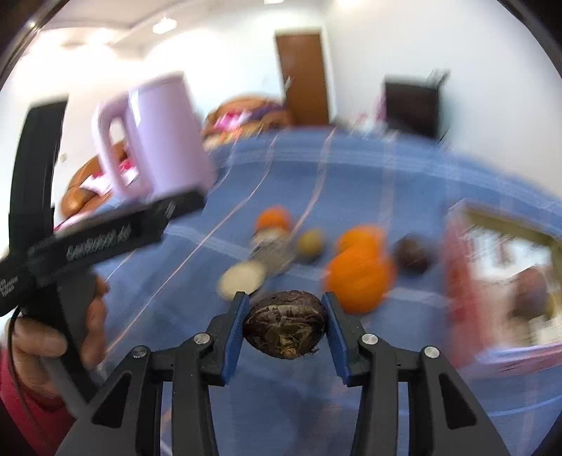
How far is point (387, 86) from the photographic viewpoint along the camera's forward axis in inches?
52.68

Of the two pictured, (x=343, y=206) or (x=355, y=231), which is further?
(x=343, y=206)

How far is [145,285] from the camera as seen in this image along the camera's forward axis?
0.630 ft

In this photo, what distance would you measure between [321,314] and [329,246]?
118 millimetres

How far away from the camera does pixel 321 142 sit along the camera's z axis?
0.29 m

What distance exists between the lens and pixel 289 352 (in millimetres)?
89

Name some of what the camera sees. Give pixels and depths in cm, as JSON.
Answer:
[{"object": "dark wrinkled fruit", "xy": [283, 324], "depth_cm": 9.0}, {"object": "oranges", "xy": [358, 277], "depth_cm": 13.0}, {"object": "tin", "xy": [457, 281], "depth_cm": 12.3}]

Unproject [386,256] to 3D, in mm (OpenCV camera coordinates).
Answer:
(97, 14, 186)

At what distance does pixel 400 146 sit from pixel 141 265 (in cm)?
36.7

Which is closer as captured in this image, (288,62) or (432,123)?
(432,123)

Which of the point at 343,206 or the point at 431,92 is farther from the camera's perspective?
the point at 431,92

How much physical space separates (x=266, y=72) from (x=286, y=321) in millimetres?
4408

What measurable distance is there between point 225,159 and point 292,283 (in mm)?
295

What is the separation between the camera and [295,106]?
11.688ft

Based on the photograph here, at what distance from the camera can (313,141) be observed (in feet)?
0.97

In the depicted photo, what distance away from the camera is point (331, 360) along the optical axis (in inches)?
4.88

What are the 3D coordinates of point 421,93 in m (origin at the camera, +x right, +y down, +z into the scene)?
(0.946, -1.016, 0.982)

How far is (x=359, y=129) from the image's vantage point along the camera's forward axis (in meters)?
1.78
